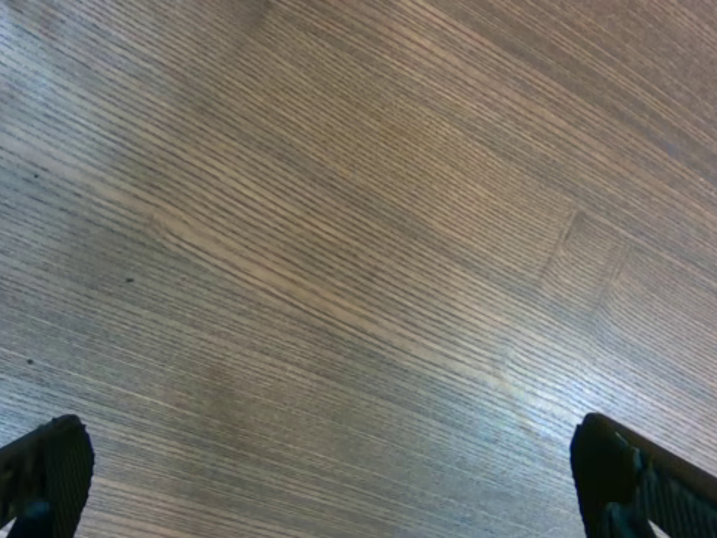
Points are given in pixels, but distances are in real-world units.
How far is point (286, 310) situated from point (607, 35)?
0.644 ft

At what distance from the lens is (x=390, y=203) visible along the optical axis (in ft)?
0.680

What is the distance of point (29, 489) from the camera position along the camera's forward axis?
0.244 feet

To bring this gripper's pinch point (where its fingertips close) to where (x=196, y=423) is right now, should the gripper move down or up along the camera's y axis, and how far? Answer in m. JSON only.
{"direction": "down", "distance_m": 0.028}

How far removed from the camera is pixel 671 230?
0.251 metres

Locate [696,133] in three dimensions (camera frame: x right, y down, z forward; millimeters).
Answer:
(171, -68, 251)

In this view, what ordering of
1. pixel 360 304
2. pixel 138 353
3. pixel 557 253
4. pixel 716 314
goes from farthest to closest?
pixel 716 314 → pixel 557 253 → pixel 360 304 → pixel 138 353

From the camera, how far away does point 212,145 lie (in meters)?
0.185

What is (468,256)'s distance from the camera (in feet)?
0.721

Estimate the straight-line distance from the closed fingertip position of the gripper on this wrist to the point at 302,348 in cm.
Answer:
10.8

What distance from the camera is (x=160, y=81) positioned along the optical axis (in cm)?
17.8

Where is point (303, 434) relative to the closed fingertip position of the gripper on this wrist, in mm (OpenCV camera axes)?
(-18, 36, 109)

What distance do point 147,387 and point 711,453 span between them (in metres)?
0.294

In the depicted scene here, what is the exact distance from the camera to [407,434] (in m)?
0.218

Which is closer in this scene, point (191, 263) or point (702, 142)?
point (191, 263)

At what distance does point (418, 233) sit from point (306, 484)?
0.118 m

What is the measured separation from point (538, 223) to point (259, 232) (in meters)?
0.128

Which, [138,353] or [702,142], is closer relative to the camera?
[138,353]

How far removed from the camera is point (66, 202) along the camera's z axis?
0.171 metres

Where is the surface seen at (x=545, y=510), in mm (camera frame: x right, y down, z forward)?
(93, 120, 243)

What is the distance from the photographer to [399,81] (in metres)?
0.204

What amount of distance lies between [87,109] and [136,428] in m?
0.122

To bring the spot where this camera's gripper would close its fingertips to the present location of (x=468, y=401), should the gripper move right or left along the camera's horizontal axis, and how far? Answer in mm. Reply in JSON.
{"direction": "right", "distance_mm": 56}

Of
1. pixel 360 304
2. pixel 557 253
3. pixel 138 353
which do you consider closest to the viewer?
pixel 138 353

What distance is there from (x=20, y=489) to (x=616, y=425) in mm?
100

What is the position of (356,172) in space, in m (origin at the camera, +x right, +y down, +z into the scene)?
(-0.001, -0.040, 0.202)
